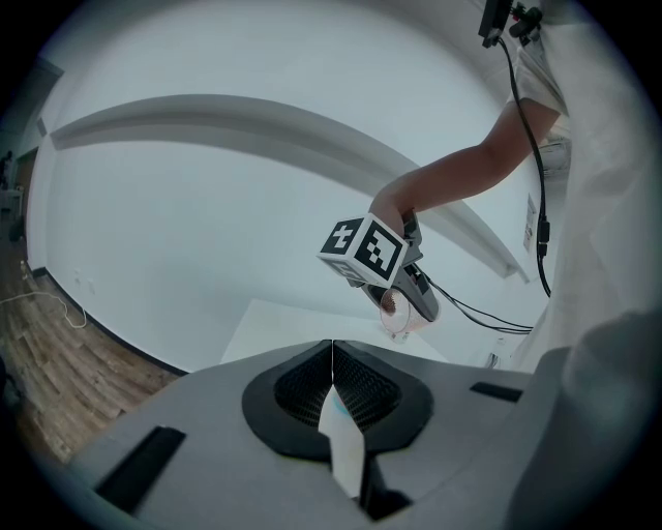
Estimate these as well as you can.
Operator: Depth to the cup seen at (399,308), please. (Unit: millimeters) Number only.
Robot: 246
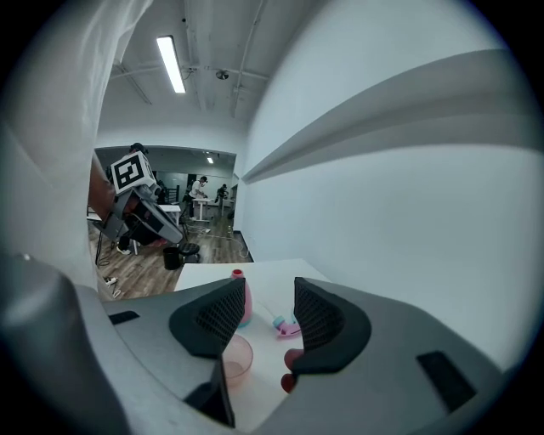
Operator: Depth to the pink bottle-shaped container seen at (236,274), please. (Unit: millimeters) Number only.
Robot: 271
